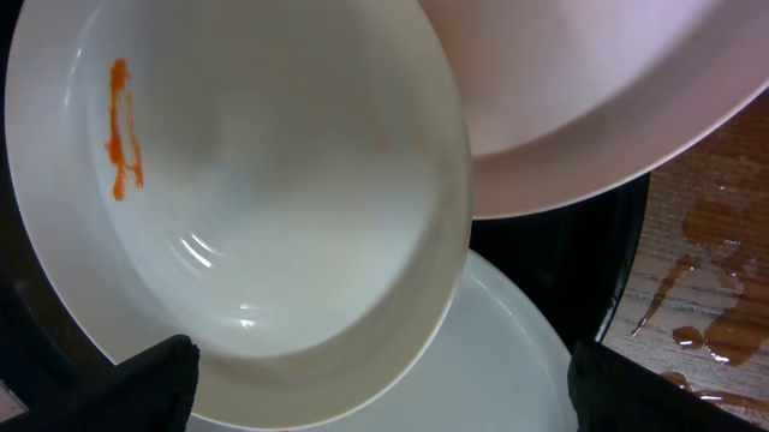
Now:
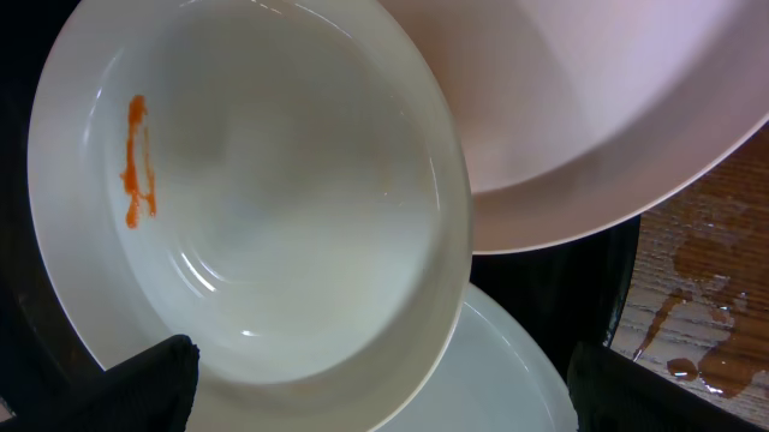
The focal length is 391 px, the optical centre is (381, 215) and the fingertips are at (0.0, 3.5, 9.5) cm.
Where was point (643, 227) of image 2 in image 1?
[651, 191]
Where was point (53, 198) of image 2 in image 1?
[36, 169]
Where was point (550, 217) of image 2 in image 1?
[555, 178]
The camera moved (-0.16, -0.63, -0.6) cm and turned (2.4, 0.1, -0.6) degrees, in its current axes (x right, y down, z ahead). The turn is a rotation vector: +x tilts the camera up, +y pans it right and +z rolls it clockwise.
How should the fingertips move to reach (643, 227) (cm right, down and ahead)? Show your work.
Match in image 1: (651, 191)
Lens distortion: small
Corrected for the turn = (651, 191) rotated by (-2.4, -0.1, 0.6) degrees = (650, 210)
Shift in y = 210 − 227 = -17 px
Pixels from centre = 210 − 215 = -5 px
Depth = (focal length × move down − pixels from centre × move ahead) ÷ shift = (391 × (-0.63) − (-5) × (-0.6)) ÷ (-17) = (-246.33 − 3) ÷ (-17) = -249.33 ÷ (-17) = 14.7 cm
Right of the camera = (x − centre x) × depth ÷ focal length = (643 − 381) × 14.7 ÷ 391 = 9.9 cm
Down from the camera = (y − centre y) × depth ÷ focal length = (227 − 215) × 14.7 ÷ 391 = 0.5 cm
Offset = (right, down, depth) − fingertips = (9.9, 0.5, 14.7) − (0.0, 3.5, 9.5) = (9.9, -3.0, 5.2) cm
Between the fingers? no
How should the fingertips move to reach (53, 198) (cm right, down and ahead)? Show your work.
Match in image 1: (36, 169)
Lens distortion: small
Corrected for the turn = (36, 169) rotated by (-2.4, -0.1, 0.6) degrees = (37, 182)
Shift in x = 37 − 53 = -16 px
Pixels from centre = 37 − 381 = -344 px
Depth = (focal length × move right − pixels from centre × move ahead) ÷ shift = (391 × (-0.16) − (-344) × (-0.6)) ÷ (-16) = (-62.56 − 206.4) ÷ (-16) = -268.96 ÷ (-16) = 16.8 cm
Right of the camera ≈ -14.3 cm
Down from the camera ≈ -0.7 cm
Offset = (right, down, depth) − fingertips = (-14.3, -0.7, 16.8) − (0.0, 3.5, 9.5) = (-14.3, -4.2, 7.3) cm
Between the fingers? no
